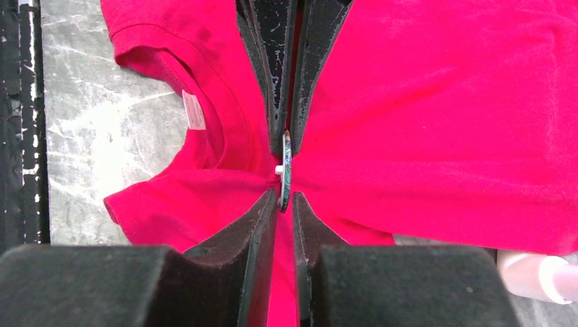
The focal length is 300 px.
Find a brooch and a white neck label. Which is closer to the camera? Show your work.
Brooch: at (285, 169), depth ≈ 13.6 cm
White neck label: at (194, 109), depth ≈ 22.9 cm
Compare the depths: 13.6 < 22.9
Closer to the camera: brooch
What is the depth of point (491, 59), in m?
0.301
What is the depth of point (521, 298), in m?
0.263
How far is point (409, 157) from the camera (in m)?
0.264
